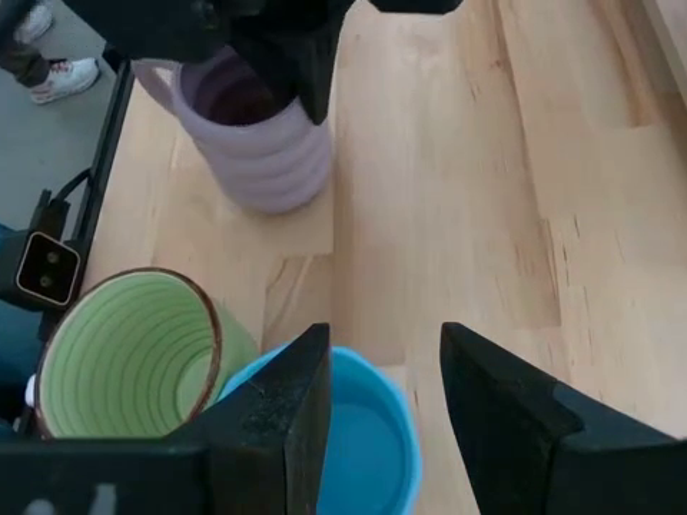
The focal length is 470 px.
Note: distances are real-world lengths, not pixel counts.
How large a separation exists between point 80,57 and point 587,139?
2095mm

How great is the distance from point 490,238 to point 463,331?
215mm

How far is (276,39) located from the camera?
0.209 meters

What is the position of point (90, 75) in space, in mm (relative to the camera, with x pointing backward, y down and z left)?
(-1718, -672, 929)

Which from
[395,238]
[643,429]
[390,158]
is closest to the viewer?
[643,429]

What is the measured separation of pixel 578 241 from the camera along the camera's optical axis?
29.1 centimetres

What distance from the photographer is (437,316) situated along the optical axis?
28.9cm

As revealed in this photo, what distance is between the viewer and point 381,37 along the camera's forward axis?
0.401m

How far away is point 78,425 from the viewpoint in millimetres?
207

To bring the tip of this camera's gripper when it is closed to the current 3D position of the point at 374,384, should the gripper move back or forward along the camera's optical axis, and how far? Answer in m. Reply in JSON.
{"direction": "forward", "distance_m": 0.087}

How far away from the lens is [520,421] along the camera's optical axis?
0.068m

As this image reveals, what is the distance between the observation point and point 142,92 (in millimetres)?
431

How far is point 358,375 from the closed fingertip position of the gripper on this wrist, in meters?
0.094

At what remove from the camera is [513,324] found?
27.7cm

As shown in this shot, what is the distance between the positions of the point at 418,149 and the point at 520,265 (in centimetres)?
11.4

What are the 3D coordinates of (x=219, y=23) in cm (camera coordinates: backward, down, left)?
(-14.2, -7.1, 3.8)

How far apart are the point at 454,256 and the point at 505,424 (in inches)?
9.30

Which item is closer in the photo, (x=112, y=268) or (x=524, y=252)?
(x=524, y=252)

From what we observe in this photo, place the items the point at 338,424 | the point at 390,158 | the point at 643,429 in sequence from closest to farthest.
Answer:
the point at 643,429
the point at 338,424
the point at 390,158

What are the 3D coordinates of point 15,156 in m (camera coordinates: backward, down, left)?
(-1.682, -0.364, 1.185)

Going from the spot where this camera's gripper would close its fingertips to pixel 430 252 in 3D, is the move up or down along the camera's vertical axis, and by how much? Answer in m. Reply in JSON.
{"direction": "up", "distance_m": 0.023}

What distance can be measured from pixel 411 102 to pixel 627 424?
0.335m

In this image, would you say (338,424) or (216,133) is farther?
(338,424)

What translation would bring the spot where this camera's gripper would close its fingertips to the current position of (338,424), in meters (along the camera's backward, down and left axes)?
(-0.163, 0.078, 0.015)

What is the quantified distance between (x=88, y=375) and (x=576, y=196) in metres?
0.303

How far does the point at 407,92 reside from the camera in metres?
0.369

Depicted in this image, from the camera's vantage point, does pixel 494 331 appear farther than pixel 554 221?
No
